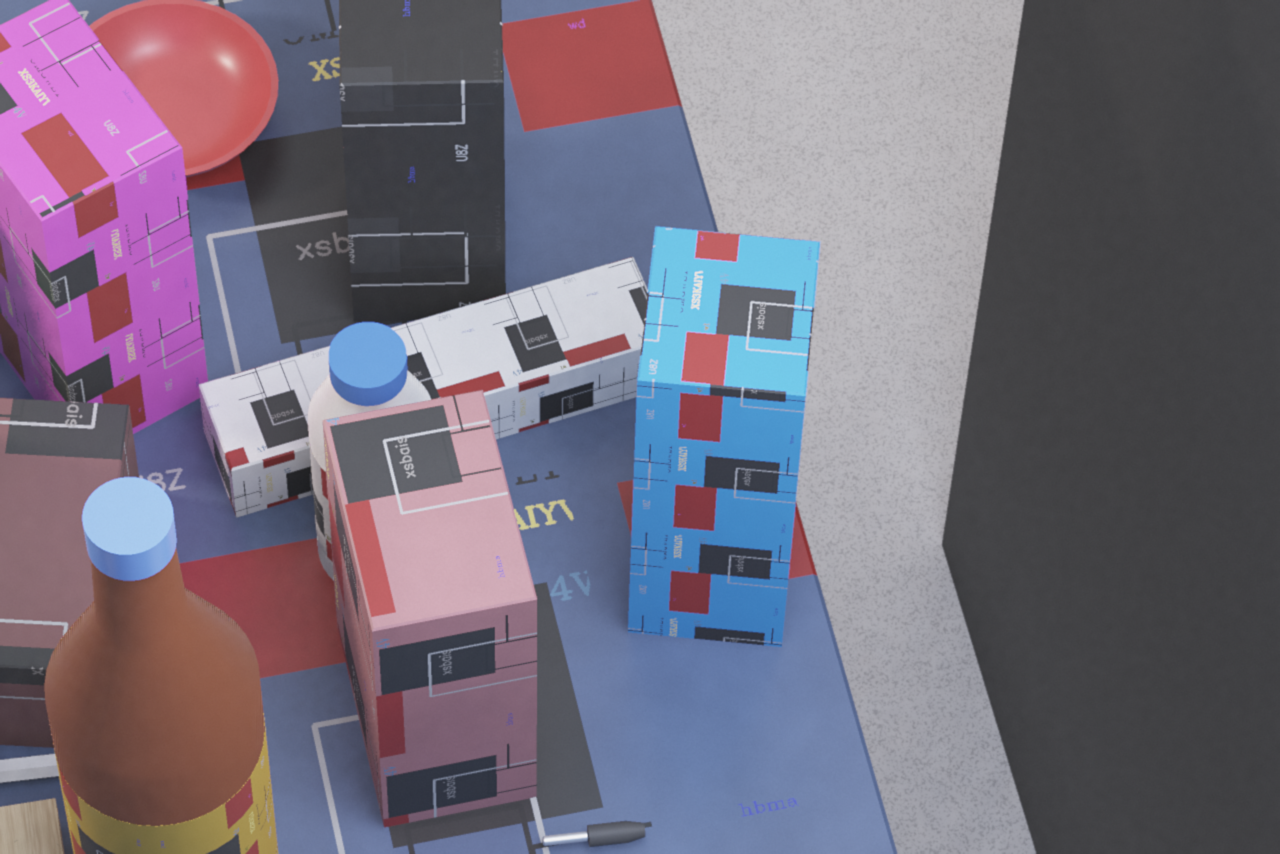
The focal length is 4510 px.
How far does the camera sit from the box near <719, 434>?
1.69 meters

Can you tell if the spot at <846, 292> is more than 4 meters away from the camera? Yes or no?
No

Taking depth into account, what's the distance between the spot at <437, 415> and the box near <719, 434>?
0.11 meters

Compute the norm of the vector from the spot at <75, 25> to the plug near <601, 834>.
0.38 meters

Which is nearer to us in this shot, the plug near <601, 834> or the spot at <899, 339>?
The plug near <601, 834>

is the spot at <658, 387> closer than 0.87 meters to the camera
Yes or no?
No

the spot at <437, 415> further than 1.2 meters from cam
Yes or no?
Yes

